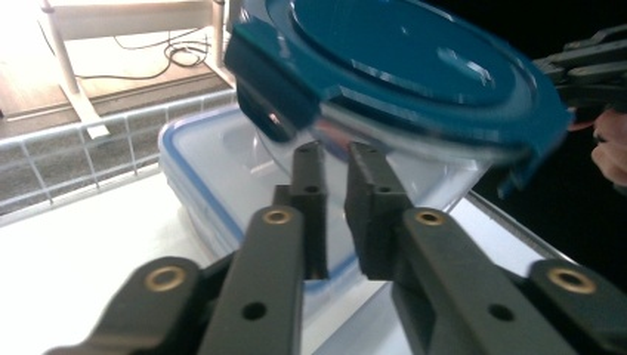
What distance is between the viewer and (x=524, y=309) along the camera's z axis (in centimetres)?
5.1

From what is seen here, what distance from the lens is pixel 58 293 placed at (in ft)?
1.12

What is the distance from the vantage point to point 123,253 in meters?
0.39

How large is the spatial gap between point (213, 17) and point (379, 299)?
1.74m

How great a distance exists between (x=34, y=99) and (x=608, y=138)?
185.3cm

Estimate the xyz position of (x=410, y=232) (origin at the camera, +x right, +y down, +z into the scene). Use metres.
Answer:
(0.022, 0.013, 0.074)

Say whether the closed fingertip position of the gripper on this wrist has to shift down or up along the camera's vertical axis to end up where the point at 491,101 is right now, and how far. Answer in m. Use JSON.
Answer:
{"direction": "up", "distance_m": 0.039}

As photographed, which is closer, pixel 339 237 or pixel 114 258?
pixel 339 237

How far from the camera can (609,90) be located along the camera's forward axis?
17.7cm

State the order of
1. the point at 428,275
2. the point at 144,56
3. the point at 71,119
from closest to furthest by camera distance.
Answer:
the point at 428,275
the point at 71,119
the point at 144,56

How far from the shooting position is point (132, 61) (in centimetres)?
179.4

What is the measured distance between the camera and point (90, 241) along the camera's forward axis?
390 millimetres

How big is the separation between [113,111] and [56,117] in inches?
8.34

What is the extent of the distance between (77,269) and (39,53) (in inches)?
70.98

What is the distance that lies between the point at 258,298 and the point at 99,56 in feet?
7.08

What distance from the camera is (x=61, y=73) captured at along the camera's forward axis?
1381 mm

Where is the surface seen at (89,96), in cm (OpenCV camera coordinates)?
(-106.1, -38.3, 150.6)

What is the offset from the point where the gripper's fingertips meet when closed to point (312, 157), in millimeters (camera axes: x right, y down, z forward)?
(-10, -9, -3)

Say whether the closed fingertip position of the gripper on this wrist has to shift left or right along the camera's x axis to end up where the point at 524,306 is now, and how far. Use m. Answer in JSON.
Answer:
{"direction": "right", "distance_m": 0.024}

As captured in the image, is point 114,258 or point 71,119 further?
point 71,119

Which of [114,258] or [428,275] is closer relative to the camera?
[428,275]

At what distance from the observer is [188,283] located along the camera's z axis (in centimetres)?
6.1

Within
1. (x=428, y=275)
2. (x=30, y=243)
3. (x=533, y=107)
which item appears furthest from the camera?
(x=30, y=243)

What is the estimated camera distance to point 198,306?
62mm

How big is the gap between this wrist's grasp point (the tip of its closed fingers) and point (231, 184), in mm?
69

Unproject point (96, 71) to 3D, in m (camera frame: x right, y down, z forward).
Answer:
(-1.122, -0.549, 1.647)

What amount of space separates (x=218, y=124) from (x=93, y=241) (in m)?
0.32
